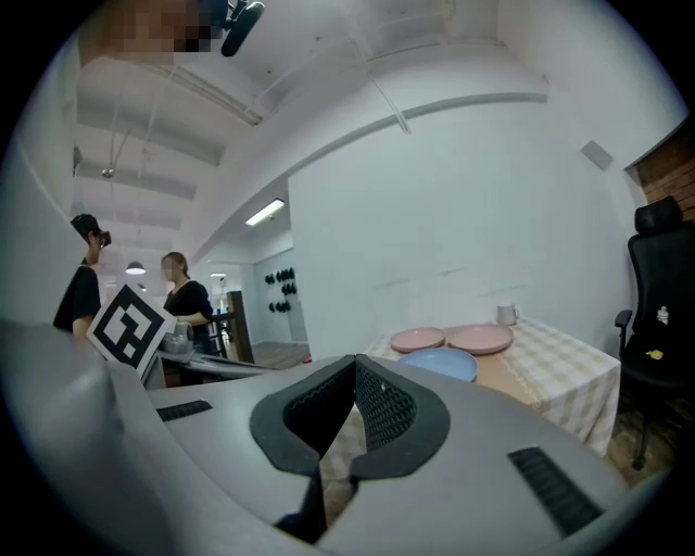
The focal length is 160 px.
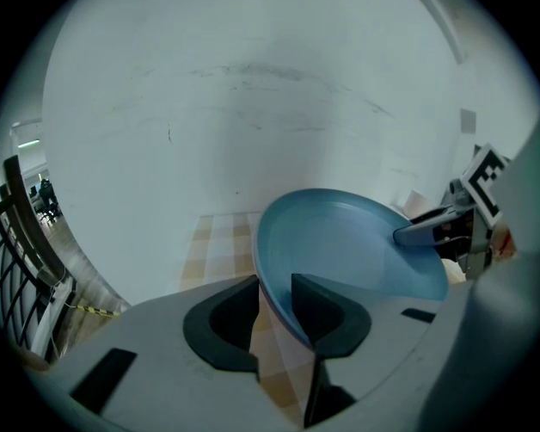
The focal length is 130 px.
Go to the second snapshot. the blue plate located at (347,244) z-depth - 156 mm
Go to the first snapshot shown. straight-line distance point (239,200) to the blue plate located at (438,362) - 2280 mm
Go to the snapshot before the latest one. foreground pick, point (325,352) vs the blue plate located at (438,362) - the blue plate located at (438,362)
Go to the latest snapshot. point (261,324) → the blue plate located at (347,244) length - 140 mm
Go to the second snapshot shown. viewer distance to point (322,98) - 191 mm
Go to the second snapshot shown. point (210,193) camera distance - 246 mm
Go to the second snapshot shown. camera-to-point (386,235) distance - 162 mm
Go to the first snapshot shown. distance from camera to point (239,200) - 1593 mm
